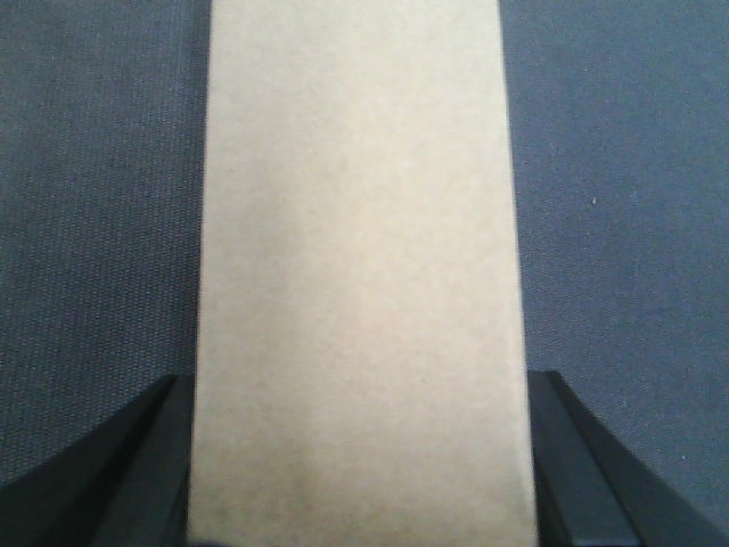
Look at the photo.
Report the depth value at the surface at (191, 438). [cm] 8.5 cm
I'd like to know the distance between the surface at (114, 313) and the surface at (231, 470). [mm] 190 mm
